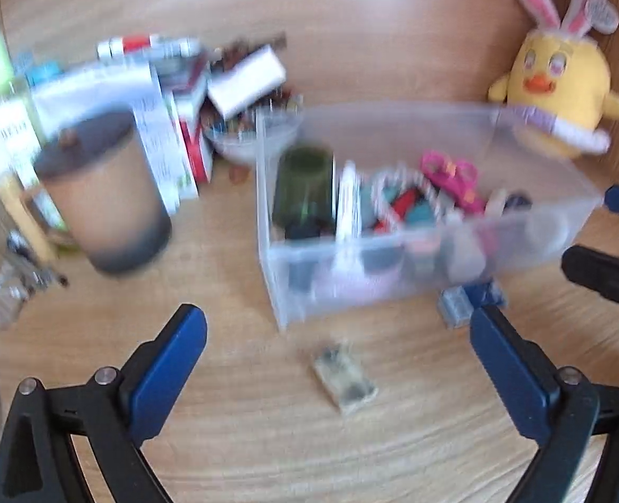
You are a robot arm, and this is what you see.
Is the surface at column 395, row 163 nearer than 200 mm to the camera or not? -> no
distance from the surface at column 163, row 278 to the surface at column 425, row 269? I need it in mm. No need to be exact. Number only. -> 198
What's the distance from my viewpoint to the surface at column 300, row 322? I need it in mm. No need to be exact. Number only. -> 215
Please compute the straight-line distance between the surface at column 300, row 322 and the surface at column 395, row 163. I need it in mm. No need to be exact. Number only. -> 196
